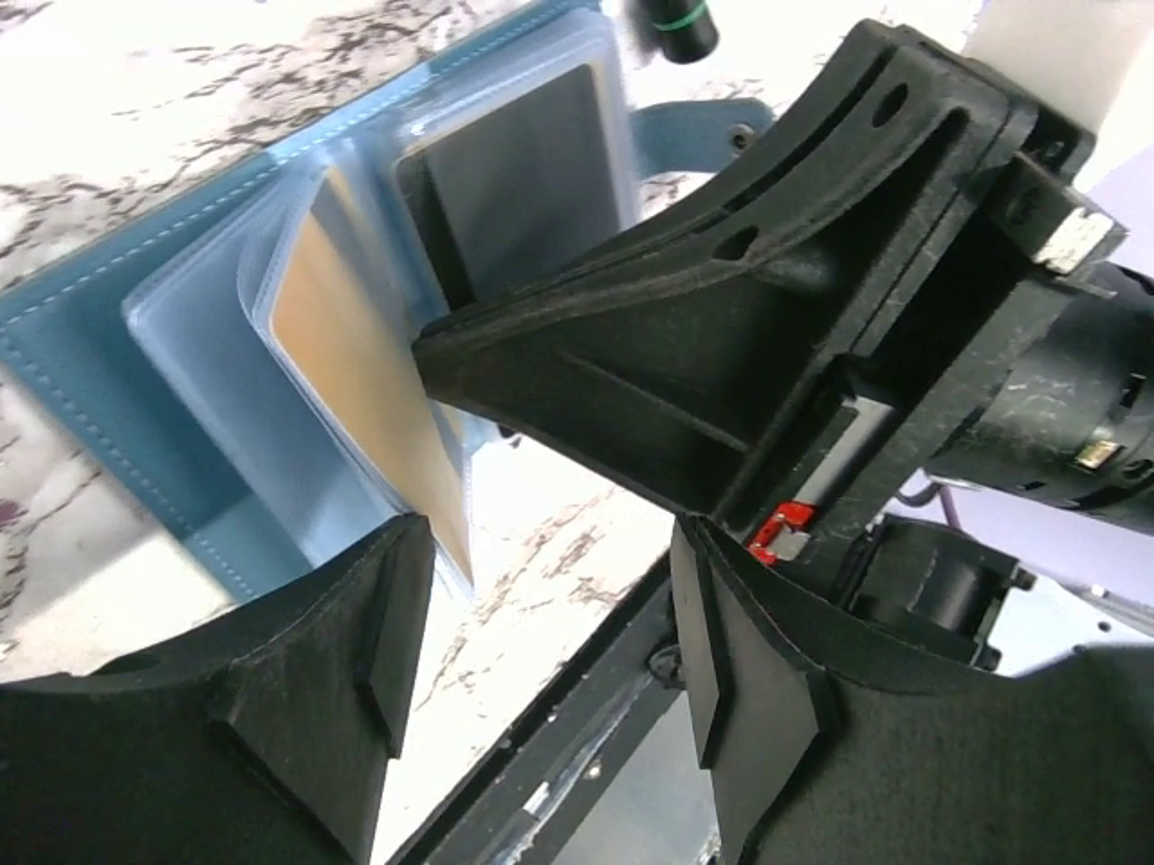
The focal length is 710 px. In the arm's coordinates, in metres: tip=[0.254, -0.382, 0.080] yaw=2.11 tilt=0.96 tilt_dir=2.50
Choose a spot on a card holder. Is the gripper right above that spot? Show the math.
Card holder: pixel (219, 346)
Where the gripper would land: (428, 469)
Error right in the image ~ -0.038 m
Error up in the image ~ 0.044 m
Image right, in the arm's axes = (cos(yaw), sin(yaw)) = (cos(2.11), sin(2.11)) = (-0.513, 0.858)
Image up, in the arm's axes = (-sin(yaw), cos(yaw)) = (-0.858, -0.513)
Move = error right * image right + error up * image up = -0.038 * (-0.513, 0.858) + 0.044 * (-0.858, -0.513) = (-0.018, -0.055) m
Goal = tip + move = (0.254, -0.382) + (-0.018, -0.055) = (0.236, -0.437) m
Length of the move = sqrt((-0.018)**2 + (-0.055)**2) = 0.058 m
Lined up (within 0.02 m)? 0.058 >= 0.02, so no
